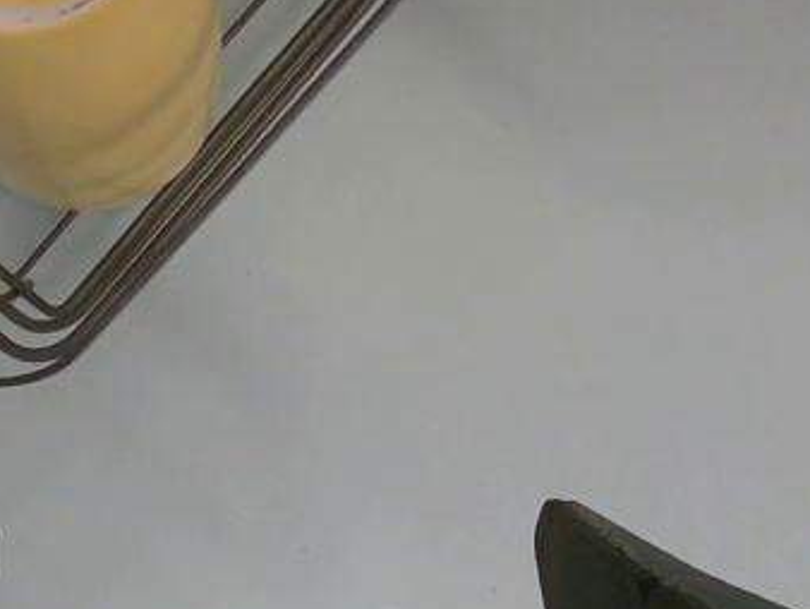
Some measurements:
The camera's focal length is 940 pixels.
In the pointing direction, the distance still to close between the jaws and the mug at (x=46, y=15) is 9.4 centimetres.
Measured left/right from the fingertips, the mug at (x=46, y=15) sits 4.1 centimetres to the left.
